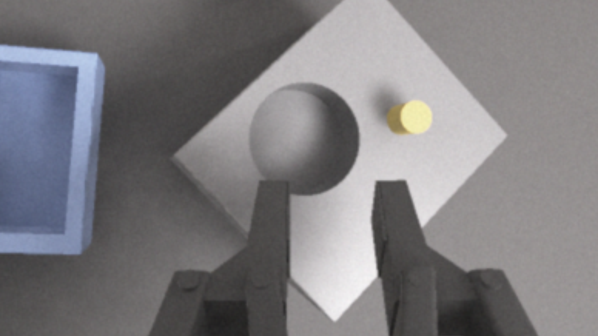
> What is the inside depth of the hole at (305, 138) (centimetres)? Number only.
2.0
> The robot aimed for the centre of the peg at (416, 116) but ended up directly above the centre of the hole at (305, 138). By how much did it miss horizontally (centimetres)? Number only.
3.2
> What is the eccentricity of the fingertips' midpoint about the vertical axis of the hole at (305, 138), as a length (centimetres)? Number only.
1.7
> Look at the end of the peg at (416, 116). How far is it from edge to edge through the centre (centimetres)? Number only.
1.0
